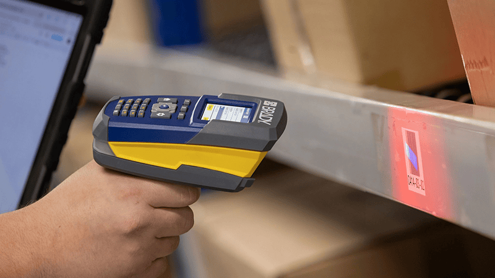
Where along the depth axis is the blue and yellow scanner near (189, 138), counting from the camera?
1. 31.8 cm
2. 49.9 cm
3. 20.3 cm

2.

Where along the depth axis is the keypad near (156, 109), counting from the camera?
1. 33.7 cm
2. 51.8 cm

2.

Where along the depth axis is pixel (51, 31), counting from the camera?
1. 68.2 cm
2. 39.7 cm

1.

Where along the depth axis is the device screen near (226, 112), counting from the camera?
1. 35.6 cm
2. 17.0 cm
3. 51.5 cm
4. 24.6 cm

3.

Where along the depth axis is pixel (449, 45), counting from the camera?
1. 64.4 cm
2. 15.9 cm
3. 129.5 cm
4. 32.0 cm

1.

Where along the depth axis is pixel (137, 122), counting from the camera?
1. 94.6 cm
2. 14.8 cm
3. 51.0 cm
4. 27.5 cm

3.

